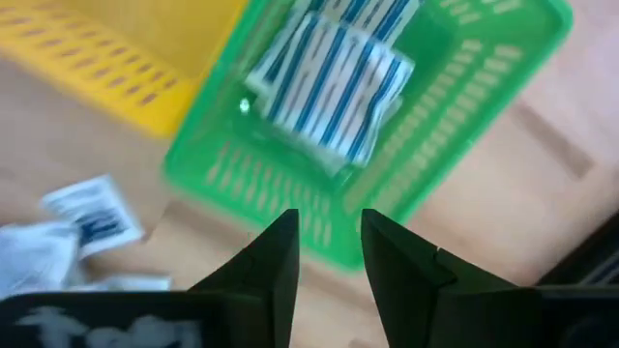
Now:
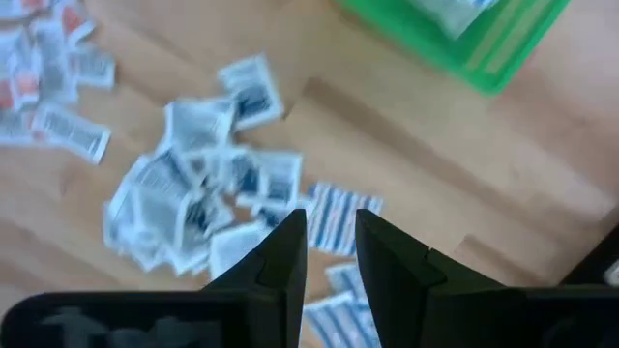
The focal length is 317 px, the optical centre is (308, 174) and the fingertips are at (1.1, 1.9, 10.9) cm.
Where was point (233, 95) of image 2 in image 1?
[74, 218]
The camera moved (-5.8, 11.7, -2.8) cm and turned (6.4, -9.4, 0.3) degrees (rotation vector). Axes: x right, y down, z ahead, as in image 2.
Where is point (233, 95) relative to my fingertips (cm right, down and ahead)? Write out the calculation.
Match in image 1: (74, 218)
Lens distortion: small
With the camera's turn undone = (74, 218) rotated by (-6.4, 9.4, -0.3) degrees = (143, 250)
Parallax in y = 250 − 95 = 155 px
Pixels from centre = 250 − 174 = 76 px
Depth = (focal length × move down − pixels from centre × move ahead) / parallax = (317 × 11.7 − 76 × (-2.8)) / 155 = (3708.9 − (-212.8)) / 155 = 3921.7 / 155 = 25.3 cm
Right of the camera = (x − centre x) × depth / focal length = (233 − 308) × 25.3 / 317 = -6.0 cm
Down from the camera = (y − centre y) × depth / focal length = (95 − 174) × 25.3 / 317 = -6.3 cm
From the fingertips = (right, down, depth) − fingertips = (-6.0, -6.3, 25.3) − (1.1, 1.9, 10.9) = (-7.1, -8.2, 14.4) cm
If I closed now, would that point be between the fingertips? no
